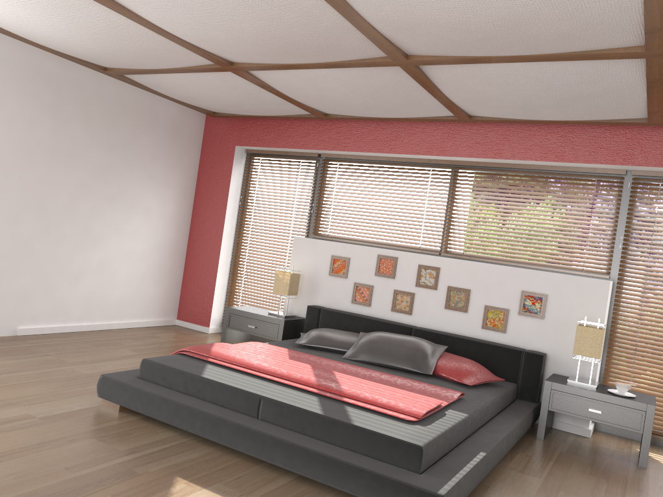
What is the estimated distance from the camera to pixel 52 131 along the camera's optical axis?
16.4 ft

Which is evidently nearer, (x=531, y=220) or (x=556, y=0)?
(x=556, y=0)

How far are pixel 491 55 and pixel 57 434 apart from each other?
123 inches

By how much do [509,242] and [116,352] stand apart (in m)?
3.51

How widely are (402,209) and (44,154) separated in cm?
324

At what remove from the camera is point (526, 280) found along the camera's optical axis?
4.66 metres

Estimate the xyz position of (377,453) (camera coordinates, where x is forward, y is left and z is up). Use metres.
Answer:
(2.72, -0.22, -0.97)

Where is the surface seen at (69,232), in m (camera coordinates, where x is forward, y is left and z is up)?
(5.28, 2.41, 0.15)

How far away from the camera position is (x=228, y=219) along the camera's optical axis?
253 inches

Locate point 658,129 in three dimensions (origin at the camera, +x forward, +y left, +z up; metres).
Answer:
(4.36, -2.48, 0.91)

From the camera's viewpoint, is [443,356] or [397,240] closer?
[443,356]

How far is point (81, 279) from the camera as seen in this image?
545cm

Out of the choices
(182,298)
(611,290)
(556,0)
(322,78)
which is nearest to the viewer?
(556,0)

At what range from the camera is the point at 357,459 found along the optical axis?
8.82 ft

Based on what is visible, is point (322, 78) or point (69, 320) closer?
point (322, 78)

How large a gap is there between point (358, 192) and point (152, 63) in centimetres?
232

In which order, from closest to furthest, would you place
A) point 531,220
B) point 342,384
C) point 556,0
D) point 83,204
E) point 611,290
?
1. point 556,0
2. point 342,384
3. point 611,290
4. point 531,220
5. point 83,204

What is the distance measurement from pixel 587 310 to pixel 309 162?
10.2 feet

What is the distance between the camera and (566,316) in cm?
449

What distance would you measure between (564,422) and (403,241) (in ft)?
6.88

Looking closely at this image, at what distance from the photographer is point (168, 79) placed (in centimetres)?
487

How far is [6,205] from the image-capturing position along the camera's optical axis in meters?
4.74

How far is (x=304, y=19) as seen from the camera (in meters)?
3.08
